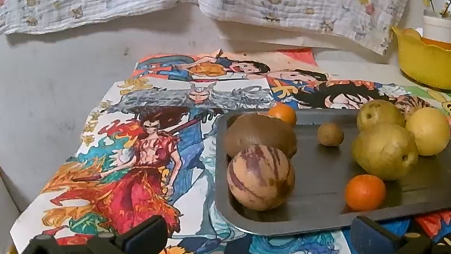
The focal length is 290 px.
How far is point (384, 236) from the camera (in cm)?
10.4
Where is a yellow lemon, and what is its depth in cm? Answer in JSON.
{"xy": [429, 131], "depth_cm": 27.7}
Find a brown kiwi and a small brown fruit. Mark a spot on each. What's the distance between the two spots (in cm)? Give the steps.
Brown kiwi: at (260, 135), depth ~ 24.5 cm
Small brown fruit: at (329, 133), depth ~ 30.6 cm
Gap across the image ~ 7.6 cm
Depth gap = 30.6 - 24.5 = 6.1 cm
Straight-line distance = sqrt(gap across the image**2 + depth gap**2) = sqrt(7.6**2 + 6.1**2) = 9.7 cm
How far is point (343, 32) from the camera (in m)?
0.573
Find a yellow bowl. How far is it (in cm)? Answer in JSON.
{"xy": [432, 65], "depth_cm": 48.5}
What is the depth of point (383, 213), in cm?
20.1
